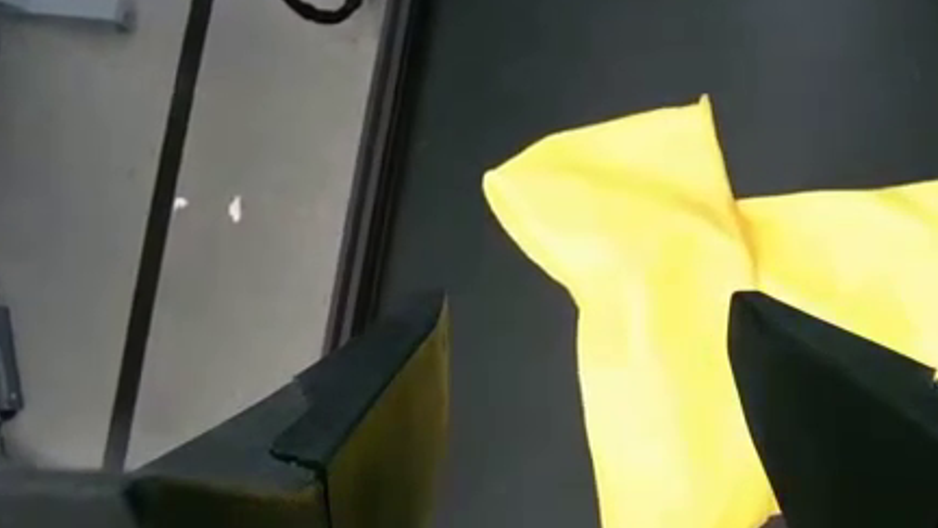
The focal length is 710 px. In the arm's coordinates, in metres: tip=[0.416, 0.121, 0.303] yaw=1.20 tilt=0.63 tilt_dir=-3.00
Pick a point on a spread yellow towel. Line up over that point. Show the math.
Spread yellow towel: pixel (698, 316)
Where the gripper would land: (732, 347)
Gap right in the image ≈ -0.012 m
Gap up in the image ≈ 0.016 m
Image right, in the arm's axes = (cos(yaw), sin(yaw)) = (cos(1.20), sin(1.20)) = (0.362, 0.932)
Image up, in the arm's axes = (-sin(yaw), cos(yaw)) = (-0.932, 0.362)
Move = gap right × image right + gap up × image up = -0.012 × (0.362, 0.932) + 0.016 × (-0.932, 0.362) = (-0.019, -0.005) m
New position = tip + move = (0.416, 0.121) + (-0.019, -0.005) = (0.397, 0.116) m
Length of the move = √((-0.019)² + (-0.005)²) = 0.01965 m
Lined up already (within 0.02 m)? 0.01965 < 0.02, so yes
